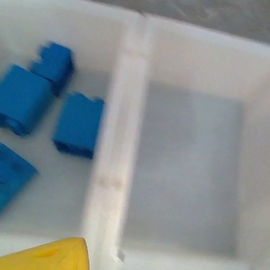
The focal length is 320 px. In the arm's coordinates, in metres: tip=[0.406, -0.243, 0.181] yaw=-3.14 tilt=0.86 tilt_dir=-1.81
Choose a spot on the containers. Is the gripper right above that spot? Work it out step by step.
Containers: pixel (128, 127)
Spot straight below the gripper: (137, 255)
Gap right in the image ≈ -0.012 m
Gap up in the image ≈ 0.073 m
Image right, in the arm's axes = (cos(yaw), sin(yaw)) = (cos(-3.14), sin(-3.14)) = (-1.000, -0.002)
Image up, in the arm's axes = (-sin(yaw), cos(yaw)) = (0.002, -1.000)
Move = gap right × image right + gap up × image up = -0.012 × (-1.000, -0.002) + 0.073 × (0.002, -1.000) = (0.012, -0.073) m
Target = tip + move = (0.406, -0.243) + (0.012, -0.073) = (0.418, -0.316) m
Distance to move = √(0.012² + (-0.073)²) = 0.074 m
Lined up (within 0.02 m)? 0.074 ≥ 0.02, so no
